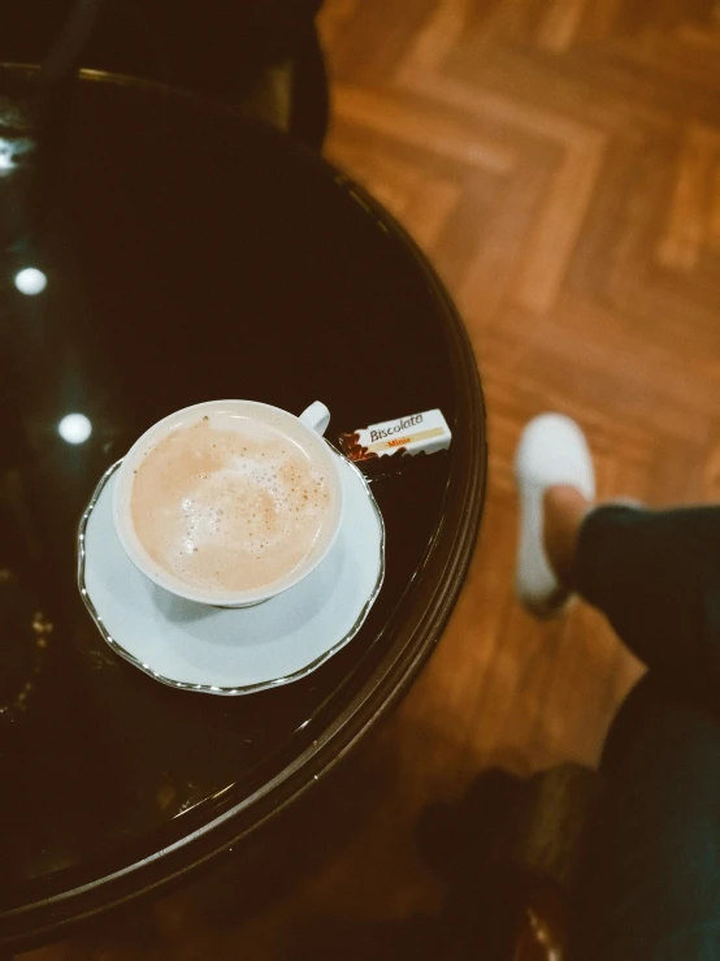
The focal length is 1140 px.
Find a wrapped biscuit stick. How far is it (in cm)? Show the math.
Location: (397, 441)
Edge pixels: (345, 454), (449, 428)
Span in the image = sqrt((449 - 345)**2 + (454 - 428)**2) = 107 px
Actual span ~ 5.9 cm
Depth = focal length * actual span / span in the image = 1140 * 5.9 / 107 = 62.9 cm
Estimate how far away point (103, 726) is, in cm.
55.3
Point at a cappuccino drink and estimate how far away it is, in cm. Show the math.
Location: (231, 505)
Edge pixels: (130, 497), (338, 510)
Span in the image = sqrt((338 - 130)**2 + (510 - 497)**2) = 208 px
Actual span ~ 10.0 cm
Depth = focal length * actual span / span in the image = 1140 * 10.0 / 208 = 54.8 cm
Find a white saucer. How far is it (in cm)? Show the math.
Location: (221, 630)
Edge pixels: (91, 614), (377, 593)
Span in the image = sqrt((377 - 91)**2 + (614 - 593)**2) = 287 px
Actual span ~ 14.1 cm
Depth = focal length * actual span / span in the image = 1140 * 14.1 / 287 = 56.0 cm
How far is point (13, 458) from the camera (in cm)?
62.5
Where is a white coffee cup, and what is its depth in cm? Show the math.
Location: (267, 416)
Edge pixels: (126, 552), (329, 421)
Span in the image = sqrt((329 - 126)**2 + (552 - 421)**2) = 242 px
Actual span ~ 11.8 cm
Depth = focal length * actual span / span in the image = 1140 * 11.8 / 242 = 55.6 cm
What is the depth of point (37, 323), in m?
0.674
